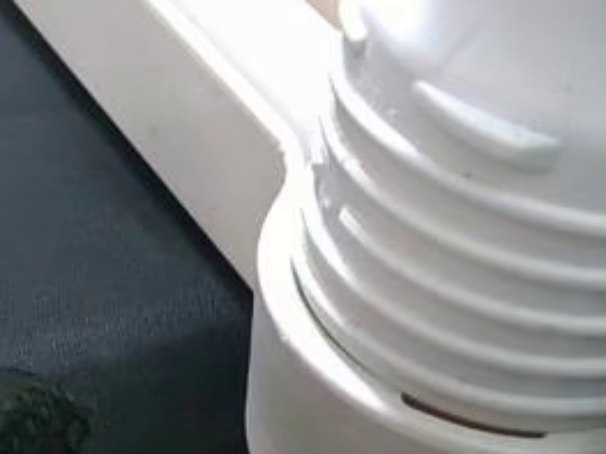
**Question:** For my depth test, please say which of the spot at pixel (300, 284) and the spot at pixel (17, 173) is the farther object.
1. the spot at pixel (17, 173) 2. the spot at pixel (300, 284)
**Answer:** 1.

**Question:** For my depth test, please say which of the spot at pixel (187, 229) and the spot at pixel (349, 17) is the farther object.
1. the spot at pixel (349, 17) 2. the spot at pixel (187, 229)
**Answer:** 2.

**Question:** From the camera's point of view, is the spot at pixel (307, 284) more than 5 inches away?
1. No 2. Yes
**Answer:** 1.

